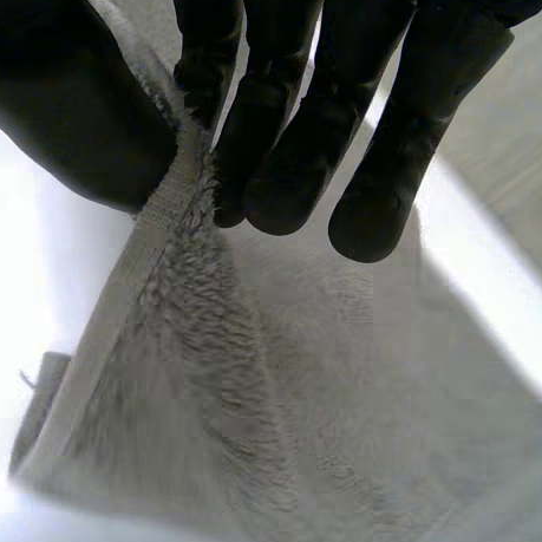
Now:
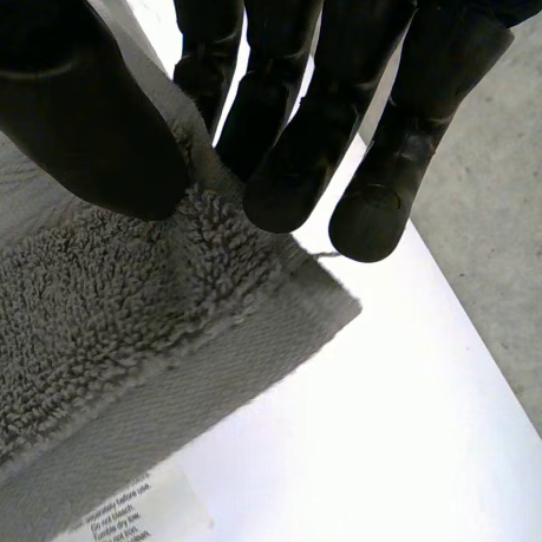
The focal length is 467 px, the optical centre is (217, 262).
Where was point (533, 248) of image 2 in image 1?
out of view
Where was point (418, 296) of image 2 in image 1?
out of view
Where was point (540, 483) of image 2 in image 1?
out of view
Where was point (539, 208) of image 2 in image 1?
out of view
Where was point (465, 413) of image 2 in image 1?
out of view
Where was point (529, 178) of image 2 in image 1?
out of view
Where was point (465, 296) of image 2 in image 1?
out of view
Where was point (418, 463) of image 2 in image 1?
out of view
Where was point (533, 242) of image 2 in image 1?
out of view
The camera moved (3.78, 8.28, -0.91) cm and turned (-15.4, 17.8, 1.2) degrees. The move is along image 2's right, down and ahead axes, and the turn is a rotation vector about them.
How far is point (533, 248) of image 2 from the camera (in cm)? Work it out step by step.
Same point in image 1: out of view, so can't triangulate
Estimated depth ~ 51.8 cm
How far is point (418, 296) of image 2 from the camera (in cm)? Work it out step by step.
Same point in image 1: out of view, so can't triangulate
Estimated depth ~ 52.2 cm
